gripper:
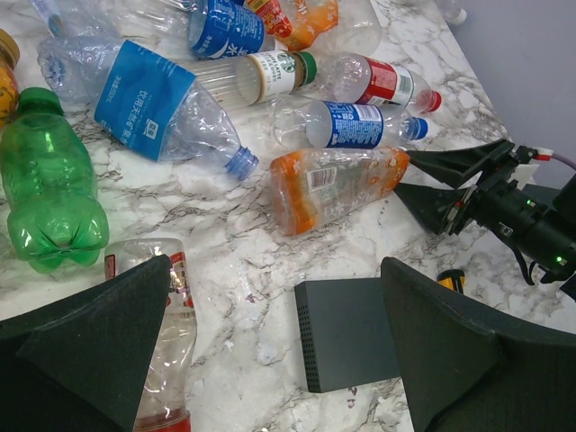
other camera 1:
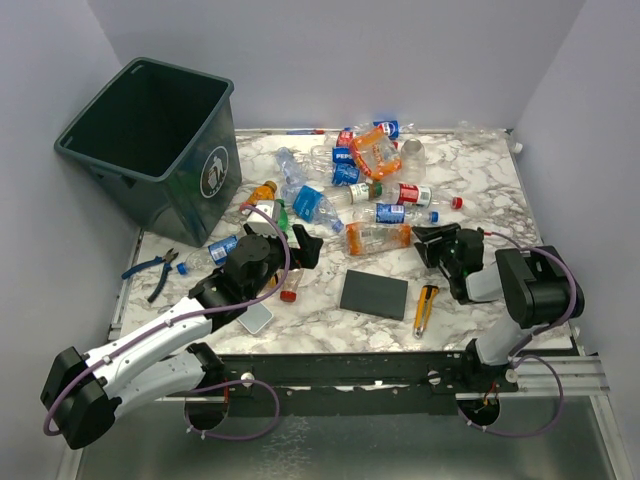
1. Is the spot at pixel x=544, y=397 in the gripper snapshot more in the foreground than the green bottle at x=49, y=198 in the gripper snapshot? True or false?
true
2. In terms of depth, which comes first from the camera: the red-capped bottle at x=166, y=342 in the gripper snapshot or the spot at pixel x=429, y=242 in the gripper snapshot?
the red-capped bottle at x=166, y=342 in the gripper snapshot
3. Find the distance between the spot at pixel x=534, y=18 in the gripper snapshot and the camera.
63.0 centimeters
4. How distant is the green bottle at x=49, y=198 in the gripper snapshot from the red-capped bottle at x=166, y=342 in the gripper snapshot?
12.7 centimeters
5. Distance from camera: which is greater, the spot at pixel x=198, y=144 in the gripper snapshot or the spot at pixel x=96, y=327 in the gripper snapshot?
the spot at pixel x=198, y=144 in the gripper snapshot
